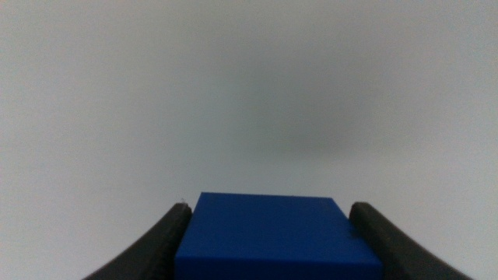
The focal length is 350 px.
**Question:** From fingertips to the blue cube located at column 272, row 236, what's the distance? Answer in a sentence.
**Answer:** From the end effector fingertips to the blue cube located at column 272, row 236 it is 1.7 cm.

